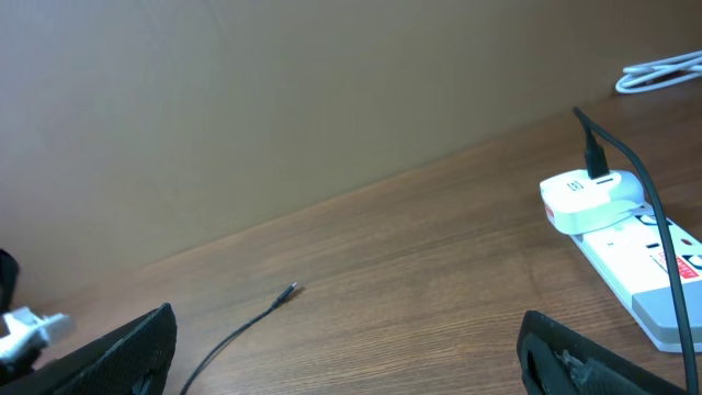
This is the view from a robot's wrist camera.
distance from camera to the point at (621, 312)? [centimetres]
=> Close to 25.3 cm.
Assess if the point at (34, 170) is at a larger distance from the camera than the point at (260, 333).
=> Yes.
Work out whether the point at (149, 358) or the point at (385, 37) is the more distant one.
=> Looks like the point at (385, 37).
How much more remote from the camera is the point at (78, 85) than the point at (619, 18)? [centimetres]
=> The point at (78, 85) sits 10.7 cm further back.
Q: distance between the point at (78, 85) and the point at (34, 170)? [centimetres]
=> About 22.2 cm, straight-line.
